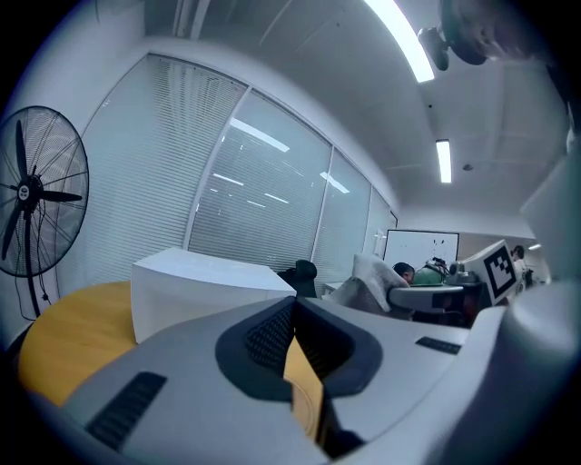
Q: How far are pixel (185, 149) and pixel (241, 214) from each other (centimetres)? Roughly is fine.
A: 60cm.
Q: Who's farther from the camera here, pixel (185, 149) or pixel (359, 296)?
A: Pixel (185, 149).
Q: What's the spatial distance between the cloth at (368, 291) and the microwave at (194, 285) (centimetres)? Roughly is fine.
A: 35cm.
